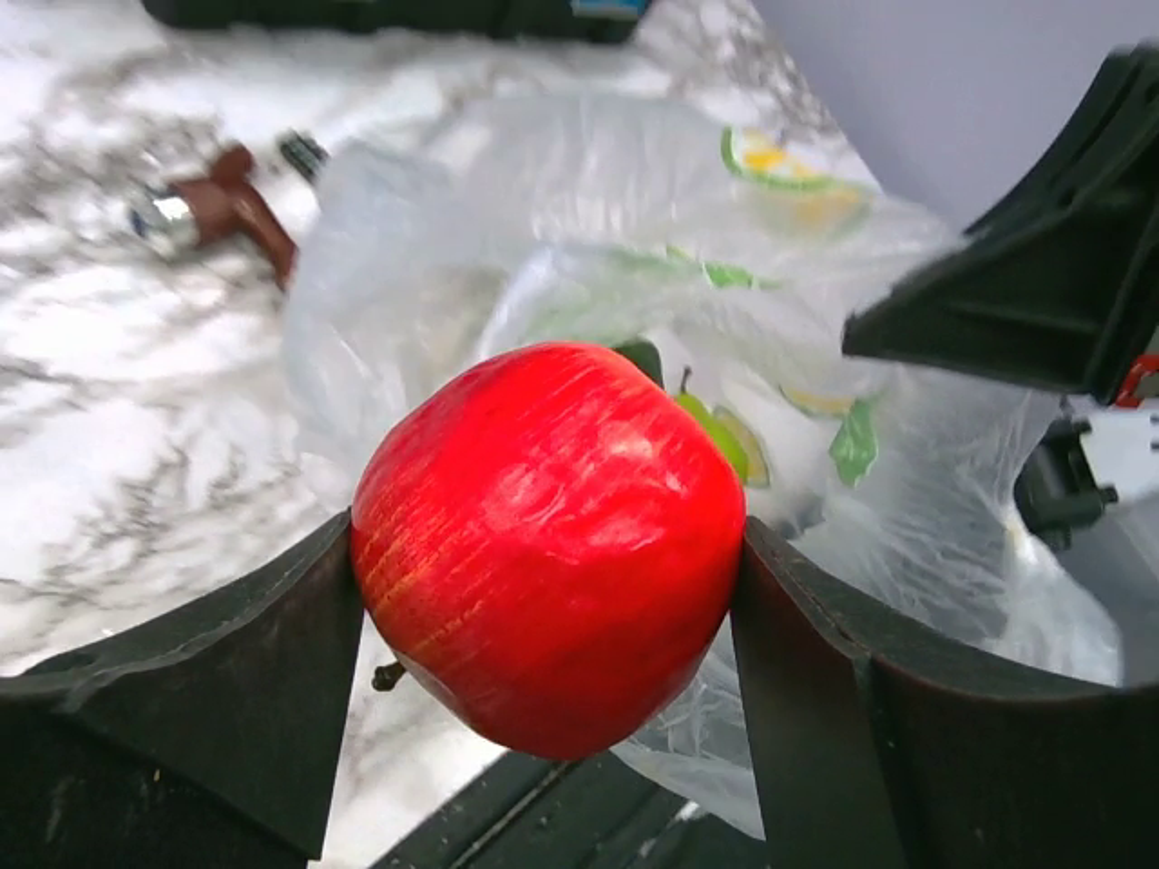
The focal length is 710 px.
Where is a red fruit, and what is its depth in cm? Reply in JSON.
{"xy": [549, 516], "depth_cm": 11.6}
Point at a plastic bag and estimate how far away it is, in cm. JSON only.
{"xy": [609, 221], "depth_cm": 26.6}
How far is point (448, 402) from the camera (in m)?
0.133
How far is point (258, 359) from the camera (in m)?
0.400
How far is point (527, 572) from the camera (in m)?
0.114
